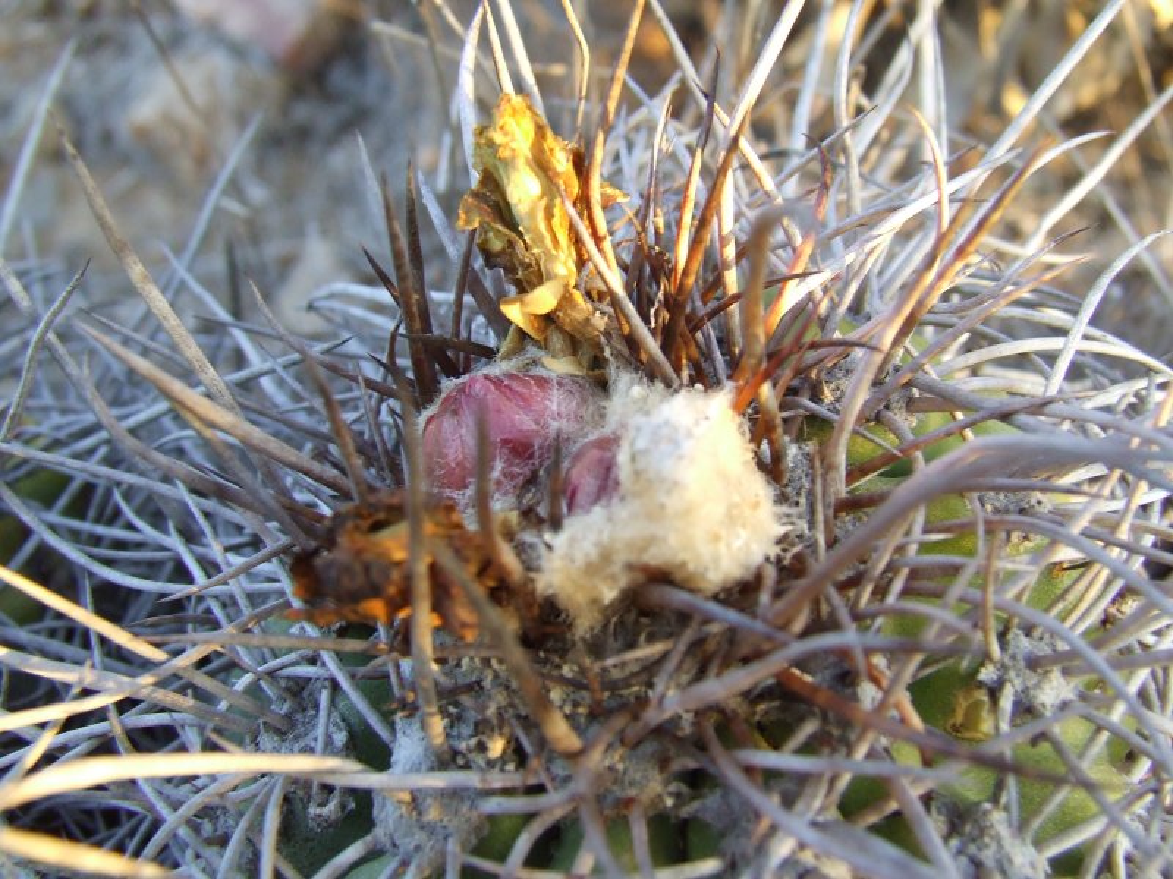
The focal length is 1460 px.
- Can you measure the pink fruit at 506,425 to the surface at 669,507? (in m)
- approx. 0.019 m
- How far is the dried plant debris at 534,232 from where the picture was taken? (in m)
- approx. 0.114 m
- Estimate the camera's range to the pink fruit at 506,425. (in m)
- approx. 0.112 m
- I want to know how far the white woolly areole at 666,506 is from the dried plant debris at 534,232. (in m)
- approx. 0.028 m
- Depth reading at the surface at 669,507? (in m)
- approx. 0.098 m
